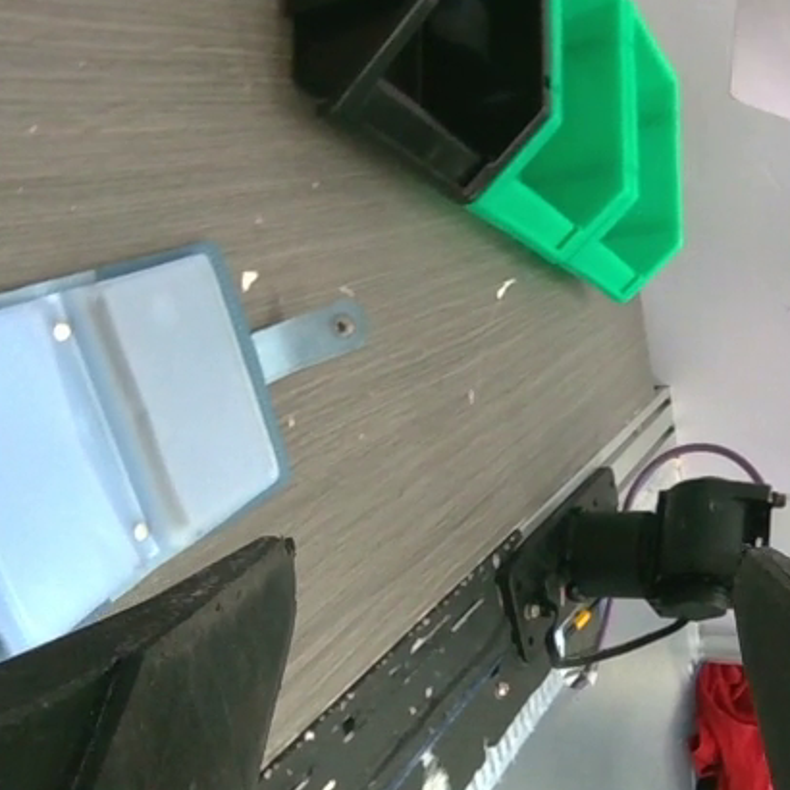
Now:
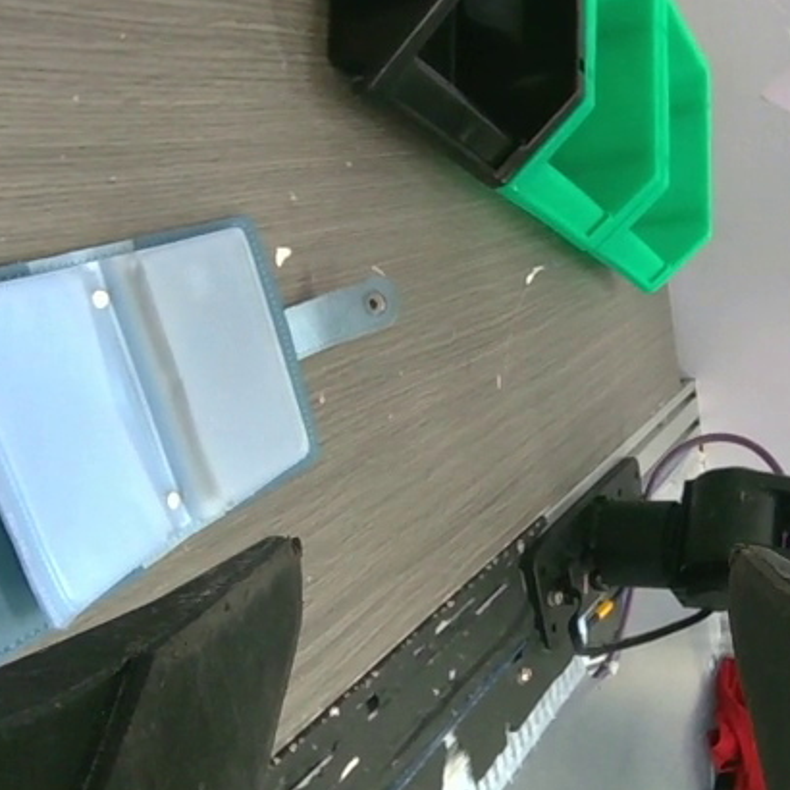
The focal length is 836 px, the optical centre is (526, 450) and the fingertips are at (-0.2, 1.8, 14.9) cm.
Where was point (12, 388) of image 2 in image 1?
out of view
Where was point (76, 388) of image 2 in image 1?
[37, 423]
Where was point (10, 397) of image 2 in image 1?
out of view
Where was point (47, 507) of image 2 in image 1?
[9, 545]
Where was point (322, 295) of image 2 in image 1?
[290, 319]
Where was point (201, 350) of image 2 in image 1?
[167, 379]
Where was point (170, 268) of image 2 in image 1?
[133, 298]
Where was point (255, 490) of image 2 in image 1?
[224, 517]
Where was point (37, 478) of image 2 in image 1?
out of view
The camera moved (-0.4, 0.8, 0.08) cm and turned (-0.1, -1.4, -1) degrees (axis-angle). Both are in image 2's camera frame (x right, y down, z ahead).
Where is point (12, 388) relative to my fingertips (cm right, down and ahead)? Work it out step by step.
Match in image 1: out of view, so can't triangulate
Estimated depth: about 22.7 cm
Right of the camera = (x - centre x) * depth / focal length = (12 - 526) * 22.7 / 836 = -14.0 cm
Down from the camera = (y - centre y) * depth / focal length = (388 - 450) * 22.7 / 836 = -1.7 cm
Offset = (right, down, depth) - fingertips = (-14.0, -1.7, 22.7) - (-0.2, 1.8, 14.9) = (-13.8, -3.5, 7.8) cm
Between the fingers? no
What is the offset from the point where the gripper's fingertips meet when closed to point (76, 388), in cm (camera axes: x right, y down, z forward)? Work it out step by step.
Match in image 1: (37, 423)
Lens distortion: small
Corrected for the turn = (37, 423) rotated by (0.1, 1.4, 1) degrees = (65, 414)
Parallax in y = 414 - 388 = 26 px
Pixels from centre = 414 - 450 = -36 px
Depth = (focal length * move down - pixels from centre * move ahead) / parallax = (836 * 0.8 - (-36) * 0.08) / 26 = (668.8 - (-2.88)) / 26 = 671.68 / 26 = 25.8 cm
Right of the camera = (x - centre x) * depth / focal length = (76 - 526) * 25.8 / 836 = -13.9 cm
Down from the camera = (y - centre y) * depth / focal length = (388 - 450) * 25.8 / 836 = -1.9 cm
Offset = (right, down, depth) - fingertips = (-13.9, -1.9, 25.8) - (-0.2, 1.8, 14.9) = (-13.7, -3.7, 10.9) cm
Between the fingers? no
